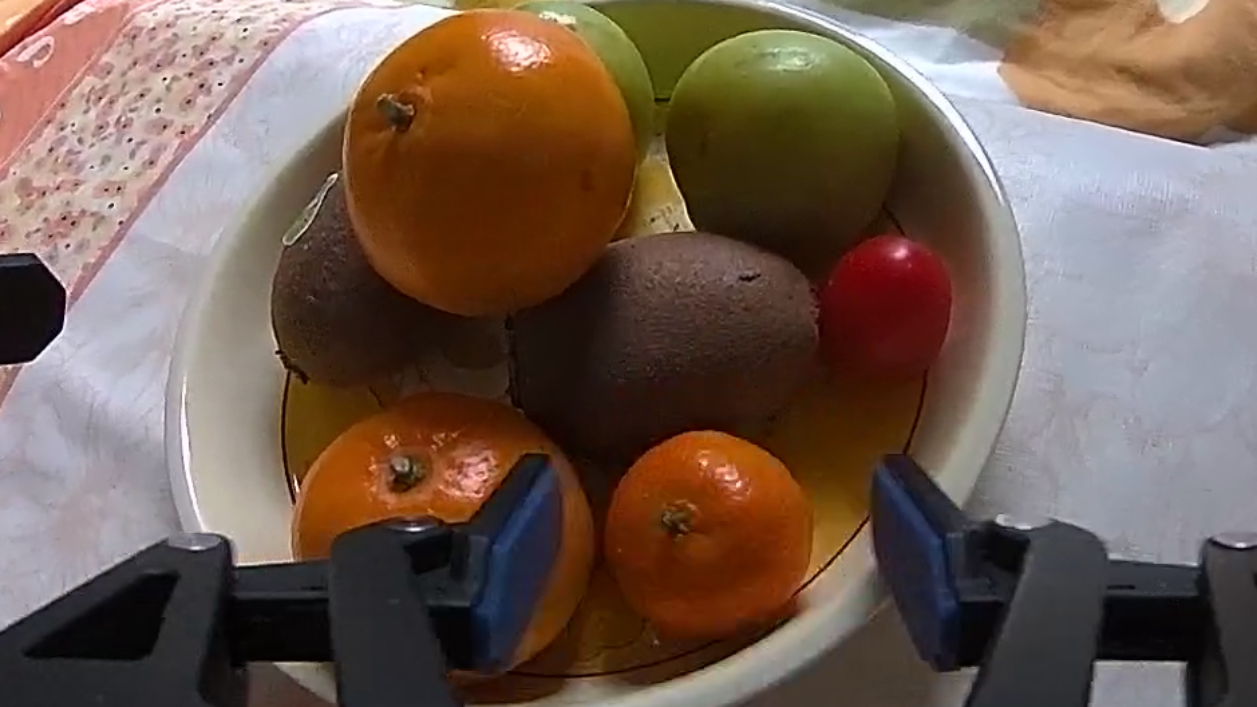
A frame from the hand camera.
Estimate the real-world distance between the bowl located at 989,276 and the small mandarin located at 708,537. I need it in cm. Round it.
8 centimetres
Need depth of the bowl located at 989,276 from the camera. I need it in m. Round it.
0.20 metres
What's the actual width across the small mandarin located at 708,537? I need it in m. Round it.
0.04 metres
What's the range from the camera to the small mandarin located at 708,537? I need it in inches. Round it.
7 inches
